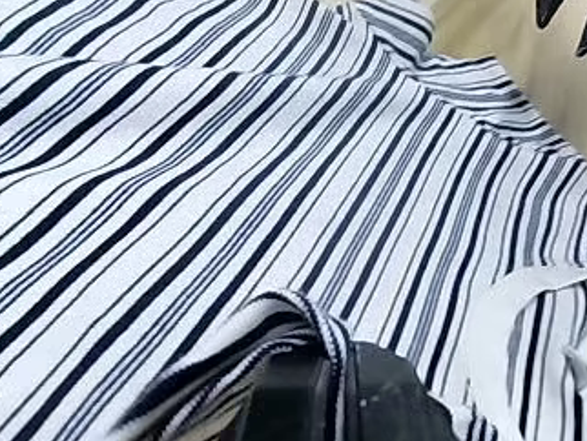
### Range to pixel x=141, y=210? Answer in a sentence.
The range from the camera to pixel x=141, y=210 is 18.1 centimeters.

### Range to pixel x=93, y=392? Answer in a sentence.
The range from the camera to pixel x=93, y=392 is 13.5 centimeters.

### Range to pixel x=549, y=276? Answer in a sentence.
The range from the camera to pixel x=549, y=276 is 23.8 centimeters.

